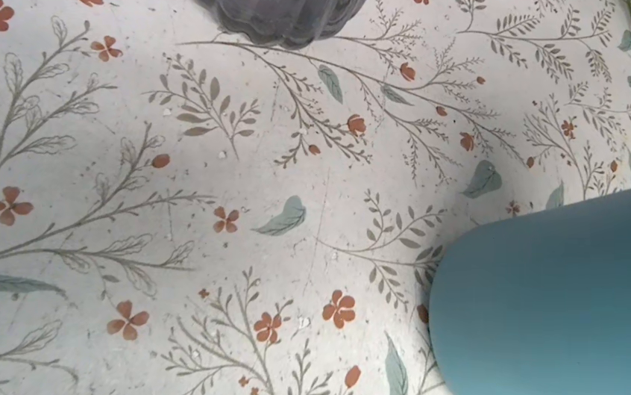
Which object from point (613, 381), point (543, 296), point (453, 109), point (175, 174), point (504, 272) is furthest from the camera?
point (453, 109)

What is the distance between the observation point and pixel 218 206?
0.790 feet

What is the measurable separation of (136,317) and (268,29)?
0.435ft

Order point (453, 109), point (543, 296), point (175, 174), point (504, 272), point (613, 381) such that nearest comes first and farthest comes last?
1. point (613, 381)
2. point (543, 296)
3. point (504, 272)
4. point (175, 174)
5. point (453, 109)

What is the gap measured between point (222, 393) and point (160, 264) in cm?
5.6

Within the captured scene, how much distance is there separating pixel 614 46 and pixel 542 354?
1.018 ft

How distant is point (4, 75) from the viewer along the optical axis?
0.222m

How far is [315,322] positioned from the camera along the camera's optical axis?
0.804 feet

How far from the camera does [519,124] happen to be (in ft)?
1.060

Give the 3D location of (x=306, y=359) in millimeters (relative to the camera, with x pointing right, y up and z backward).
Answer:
(-2, -67, -240)

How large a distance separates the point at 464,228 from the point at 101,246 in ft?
0.611

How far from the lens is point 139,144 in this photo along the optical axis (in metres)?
0.235

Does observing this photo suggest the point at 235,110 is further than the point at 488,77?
No

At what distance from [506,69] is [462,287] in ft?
0.557

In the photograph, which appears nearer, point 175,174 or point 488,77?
point 175,174

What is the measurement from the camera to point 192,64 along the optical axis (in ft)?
0.825

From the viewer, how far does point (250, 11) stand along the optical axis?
0.762ft

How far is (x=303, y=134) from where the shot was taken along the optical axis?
0.264 meters

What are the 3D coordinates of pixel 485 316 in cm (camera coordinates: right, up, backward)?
(7.5, -4.8, -21.8)

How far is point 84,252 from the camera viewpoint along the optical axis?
0.219 m

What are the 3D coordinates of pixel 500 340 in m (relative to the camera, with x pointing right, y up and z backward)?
(0.078, -0.055, -0.209)

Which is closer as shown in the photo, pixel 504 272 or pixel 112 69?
pixel 504 272

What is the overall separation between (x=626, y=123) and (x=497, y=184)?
0.153m
